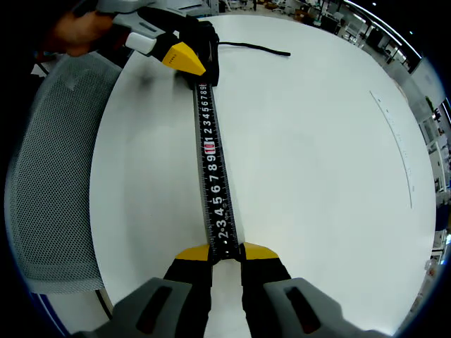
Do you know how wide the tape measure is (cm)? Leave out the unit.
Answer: 2.2
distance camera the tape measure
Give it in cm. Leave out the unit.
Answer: 12.0
